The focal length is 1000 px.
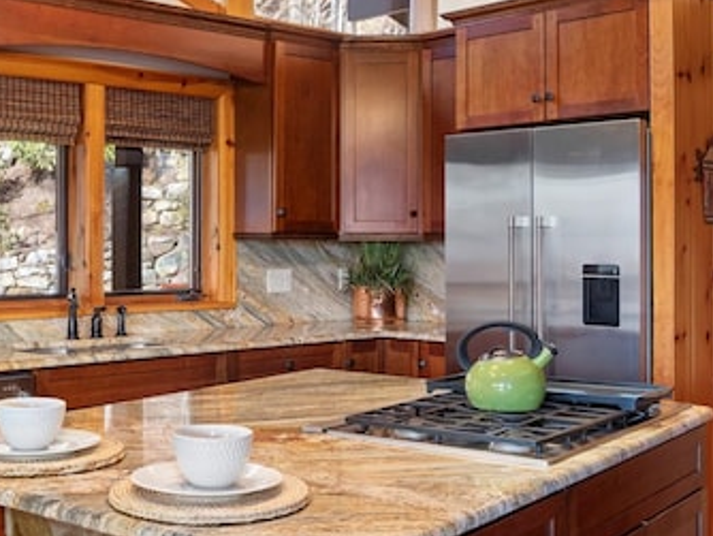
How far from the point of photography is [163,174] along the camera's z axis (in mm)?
4963

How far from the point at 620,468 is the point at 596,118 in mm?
2194

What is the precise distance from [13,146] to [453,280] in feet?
6.67

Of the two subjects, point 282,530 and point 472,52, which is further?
point 472,52

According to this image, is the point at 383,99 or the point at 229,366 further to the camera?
the point at 383,99

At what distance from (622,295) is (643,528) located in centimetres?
172

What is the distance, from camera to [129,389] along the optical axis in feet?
12.9

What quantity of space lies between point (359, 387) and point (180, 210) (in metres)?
2.42

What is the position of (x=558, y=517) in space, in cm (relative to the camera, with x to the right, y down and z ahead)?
(38, 47, 199)

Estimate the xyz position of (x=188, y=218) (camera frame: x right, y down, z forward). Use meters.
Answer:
(-0.86, -0.25, 5.10)

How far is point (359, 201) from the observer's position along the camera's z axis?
5.23 m

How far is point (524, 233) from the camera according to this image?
4.24m

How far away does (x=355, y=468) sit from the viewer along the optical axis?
1.87m

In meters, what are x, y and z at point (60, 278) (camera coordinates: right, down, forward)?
(-1.36, 0.05, 4.50)

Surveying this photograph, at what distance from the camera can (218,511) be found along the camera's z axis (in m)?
1.49

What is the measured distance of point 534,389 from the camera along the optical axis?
7.62 ft

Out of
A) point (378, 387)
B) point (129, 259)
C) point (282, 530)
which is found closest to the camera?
point (282, 530)

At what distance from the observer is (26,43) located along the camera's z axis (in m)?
3.92

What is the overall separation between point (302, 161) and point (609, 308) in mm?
1757

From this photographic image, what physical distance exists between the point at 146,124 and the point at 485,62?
5.27 feet

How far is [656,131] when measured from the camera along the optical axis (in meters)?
3.96

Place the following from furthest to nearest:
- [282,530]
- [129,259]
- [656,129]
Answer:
[129,259] → [656,129] → [282,530]
